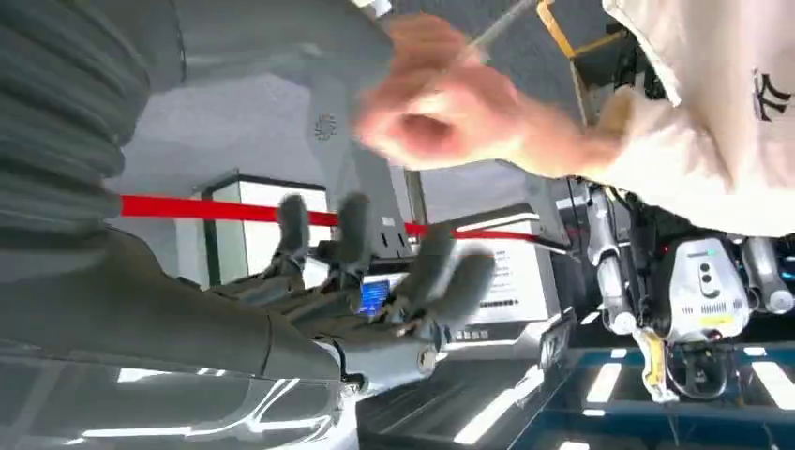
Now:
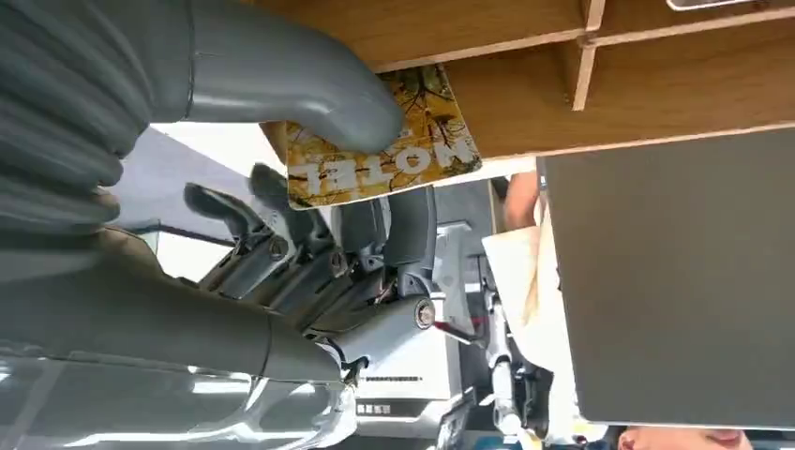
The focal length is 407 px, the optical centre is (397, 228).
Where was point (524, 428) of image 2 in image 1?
[641, 327]
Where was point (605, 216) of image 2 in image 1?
out of view
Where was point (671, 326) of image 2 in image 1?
out of view
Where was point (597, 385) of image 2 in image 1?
out of view
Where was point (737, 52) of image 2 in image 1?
out of view
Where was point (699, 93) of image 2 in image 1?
out of view
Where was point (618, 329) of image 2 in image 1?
out of view
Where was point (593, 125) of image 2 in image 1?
out of view
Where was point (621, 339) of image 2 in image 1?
out of view
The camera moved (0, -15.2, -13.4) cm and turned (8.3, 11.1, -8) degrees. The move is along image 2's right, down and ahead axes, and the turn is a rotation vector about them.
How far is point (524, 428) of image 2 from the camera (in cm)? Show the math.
Same point in image 1: (641, 327)
Lens distortion: small
Without the rotation = (641, 327) rotated by (-8.3, -11.1, 8) degrees = (534, 407)
Shift in y = 407 - 428 = -21 px
Pixels from centre = 407 - 228 = 179 px
Depth = (focal length · move down - pixels from centre · move ahead) / shift = (407 · (-15.2) - 179 · (-13.4)) / (-21) = (-6186.4 - (-2398.6)) / (-21) = -3787.8 / (-21) = 180.4 cm
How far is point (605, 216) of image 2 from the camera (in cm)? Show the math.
Same point in image 1: out of view, so can't triangulate
Depth ≈ 25.8 cm
